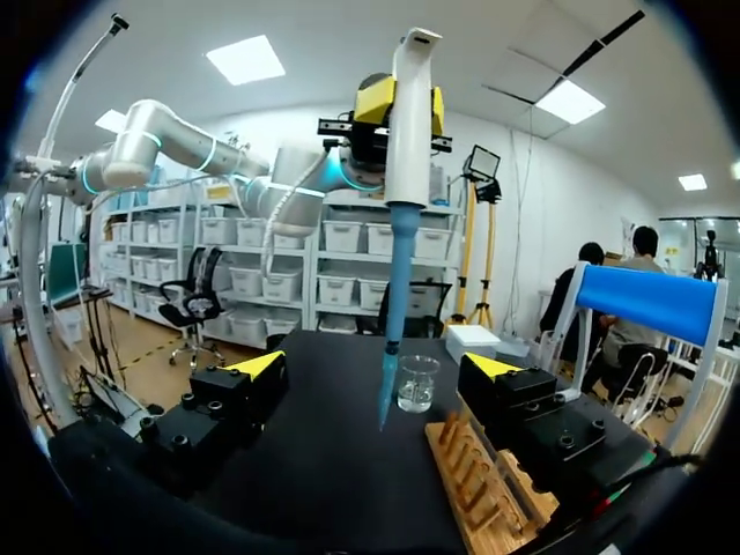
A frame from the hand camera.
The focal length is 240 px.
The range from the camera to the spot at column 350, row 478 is 0.21 metres.
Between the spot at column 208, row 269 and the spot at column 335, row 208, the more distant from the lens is the spot at column 335, row 208.
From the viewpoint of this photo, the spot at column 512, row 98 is 1.67 metres away.
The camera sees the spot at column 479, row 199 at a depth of 2.02 metres.
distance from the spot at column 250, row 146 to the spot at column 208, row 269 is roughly 1.56 metres
